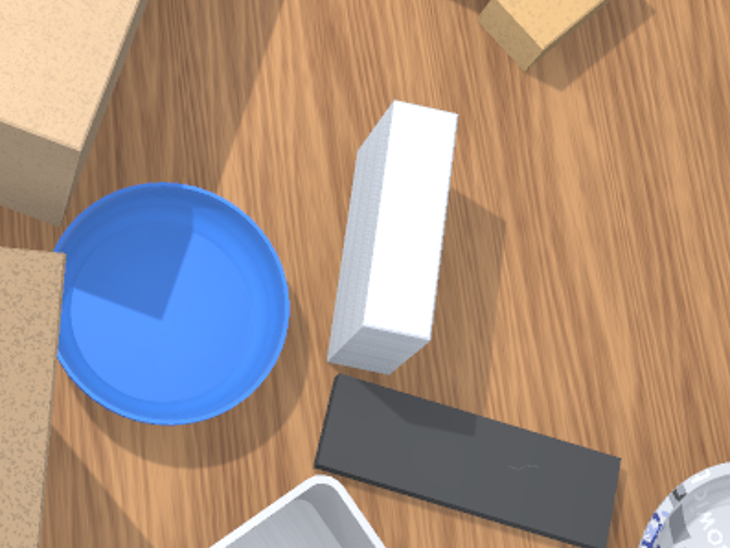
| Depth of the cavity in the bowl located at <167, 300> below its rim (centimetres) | 1.6 |
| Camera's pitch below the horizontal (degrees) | 69 |
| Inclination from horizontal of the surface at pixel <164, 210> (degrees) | 47 |
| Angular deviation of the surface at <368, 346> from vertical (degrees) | 0 |
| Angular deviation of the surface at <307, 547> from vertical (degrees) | 90 |
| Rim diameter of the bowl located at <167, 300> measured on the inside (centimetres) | 8.1 |
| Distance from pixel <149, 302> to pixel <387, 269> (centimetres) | 8.7 |
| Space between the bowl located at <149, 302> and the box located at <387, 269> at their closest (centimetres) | 1.9 |
